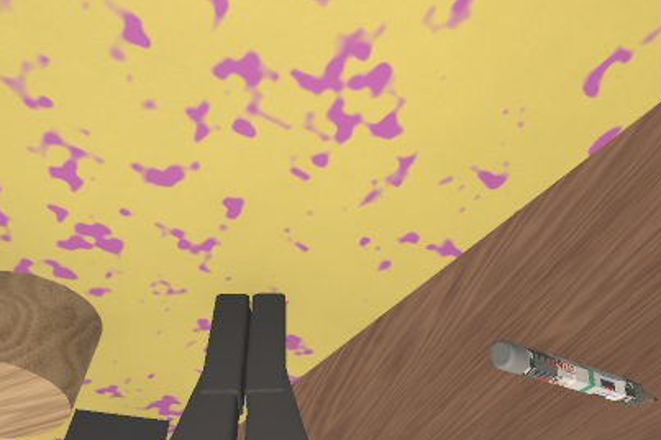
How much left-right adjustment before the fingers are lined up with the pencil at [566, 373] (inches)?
right by 4.2 in
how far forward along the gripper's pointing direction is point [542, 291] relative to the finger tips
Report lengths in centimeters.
about 0.7 cm
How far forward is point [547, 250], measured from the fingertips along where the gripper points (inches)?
about 0.3 in
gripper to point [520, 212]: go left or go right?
right
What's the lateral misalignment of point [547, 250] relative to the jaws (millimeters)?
right by 83 mm
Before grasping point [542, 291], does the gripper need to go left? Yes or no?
no
